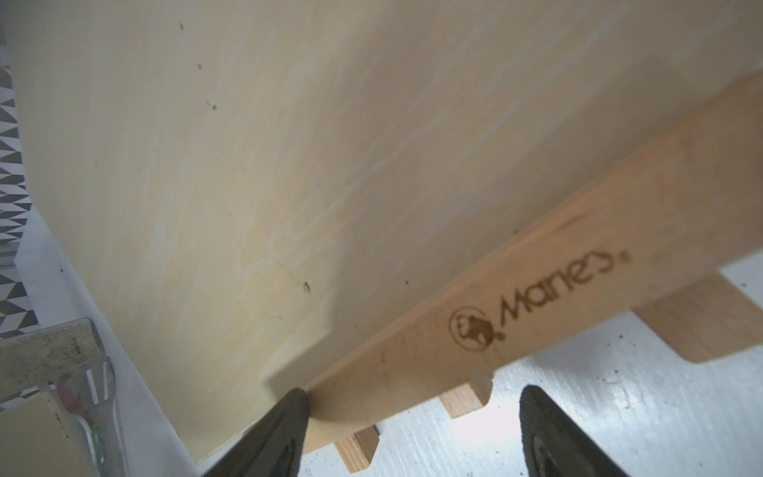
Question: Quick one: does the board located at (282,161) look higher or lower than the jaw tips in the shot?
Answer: higher

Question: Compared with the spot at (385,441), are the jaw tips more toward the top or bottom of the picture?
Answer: top

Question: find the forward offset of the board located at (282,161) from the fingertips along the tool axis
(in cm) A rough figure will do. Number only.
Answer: 4

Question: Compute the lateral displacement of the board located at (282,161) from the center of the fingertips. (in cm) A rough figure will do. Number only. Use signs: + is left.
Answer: 5

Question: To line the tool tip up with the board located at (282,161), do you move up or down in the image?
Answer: up

